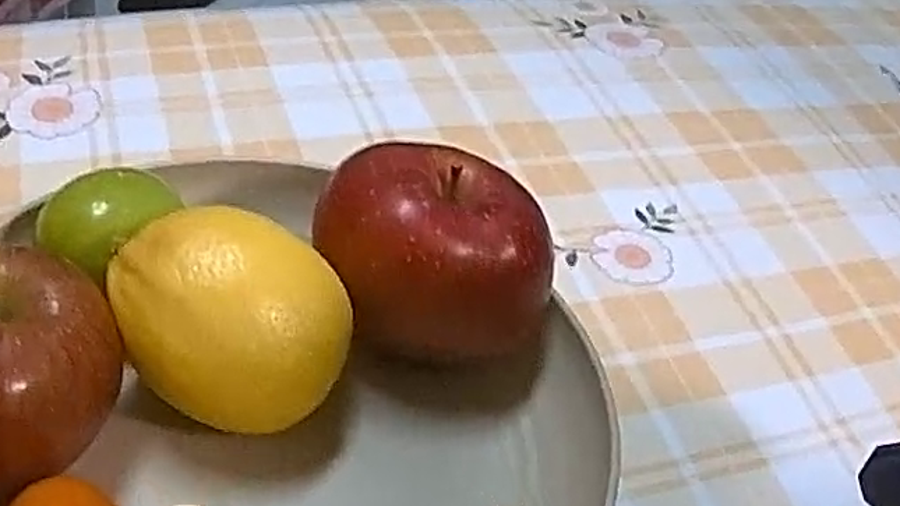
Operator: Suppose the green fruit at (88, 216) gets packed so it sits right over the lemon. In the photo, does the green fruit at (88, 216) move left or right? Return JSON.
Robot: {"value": "right"}
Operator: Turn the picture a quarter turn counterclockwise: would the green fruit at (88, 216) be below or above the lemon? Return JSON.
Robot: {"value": "below"}
